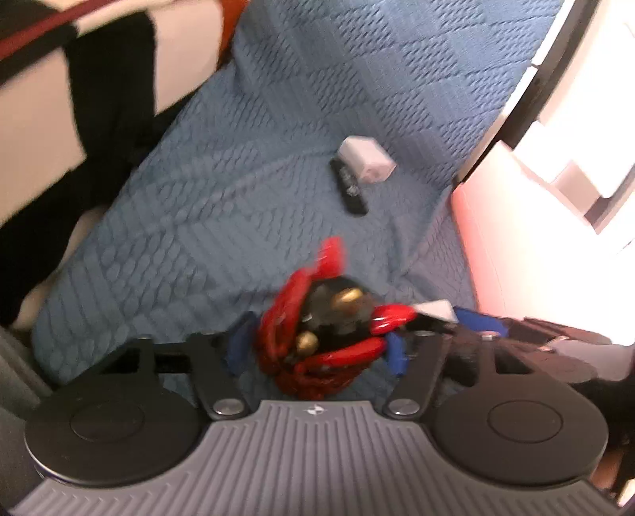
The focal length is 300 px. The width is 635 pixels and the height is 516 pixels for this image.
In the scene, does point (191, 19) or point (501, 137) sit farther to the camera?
point (501, 137)

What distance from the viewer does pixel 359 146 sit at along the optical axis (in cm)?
35.3

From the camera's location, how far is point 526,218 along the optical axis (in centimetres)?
26.2

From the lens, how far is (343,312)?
127mm

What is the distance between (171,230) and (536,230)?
336 millimetres

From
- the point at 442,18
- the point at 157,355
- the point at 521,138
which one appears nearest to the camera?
the point at 157,355

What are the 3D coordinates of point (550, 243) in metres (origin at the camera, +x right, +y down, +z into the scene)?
(0.221, -0.009, 0.222)

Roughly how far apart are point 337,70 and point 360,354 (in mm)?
340

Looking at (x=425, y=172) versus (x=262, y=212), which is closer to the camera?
(x=262, y=212)

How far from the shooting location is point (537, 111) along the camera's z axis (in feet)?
1.017

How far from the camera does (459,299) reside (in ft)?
0.965

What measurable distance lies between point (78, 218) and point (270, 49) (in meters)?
0.286

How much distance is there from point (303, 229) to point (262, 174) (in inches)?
2.75

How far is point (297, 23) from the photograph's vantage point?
280mm

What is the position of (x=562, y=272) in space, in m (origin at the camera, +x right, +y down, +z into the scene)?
(0.217, 0.018, 0.199)

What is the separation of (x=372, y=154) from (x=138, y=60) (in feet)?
0.923

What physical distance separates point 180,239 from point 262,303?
8.0cm

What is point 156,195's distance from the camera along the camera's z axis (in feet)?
0.722

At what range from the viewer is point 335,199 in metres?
0.312

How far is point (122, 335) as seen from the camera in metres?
0.154

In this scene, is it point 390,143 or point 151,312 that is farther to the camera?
point 390,143

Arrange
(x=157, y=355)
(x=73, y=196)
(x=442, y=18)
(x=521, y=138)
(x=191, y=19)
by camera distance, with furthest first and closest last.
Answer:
(x=521, y=138), (x=442, y=18), (x=191, y=19), (x=73, y=196), (x=157, y=355)

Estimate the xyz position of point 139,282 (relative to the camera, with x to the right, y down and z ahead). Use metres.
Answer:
(-0.123, 0.020, 0.179)
